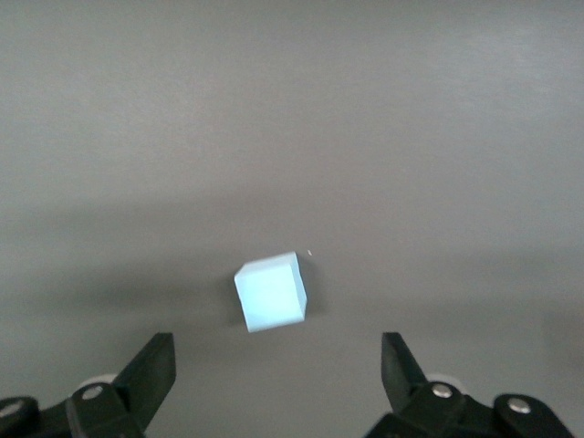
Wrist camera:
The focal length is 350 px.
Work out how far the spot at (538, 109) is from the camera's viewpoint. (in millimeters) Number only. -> 381
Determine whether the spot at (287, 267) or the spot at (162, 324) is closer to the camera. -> spot at (287, 267)
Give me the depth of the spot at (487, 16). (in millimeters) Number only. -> 371
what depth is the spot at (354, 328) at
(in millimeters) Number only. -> 420
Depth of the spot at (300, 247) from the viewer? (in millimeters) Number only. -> 409
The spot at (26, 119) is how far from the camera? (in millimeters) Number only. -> 400
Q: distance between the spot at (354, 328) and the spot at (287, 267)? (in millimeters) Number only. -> 131
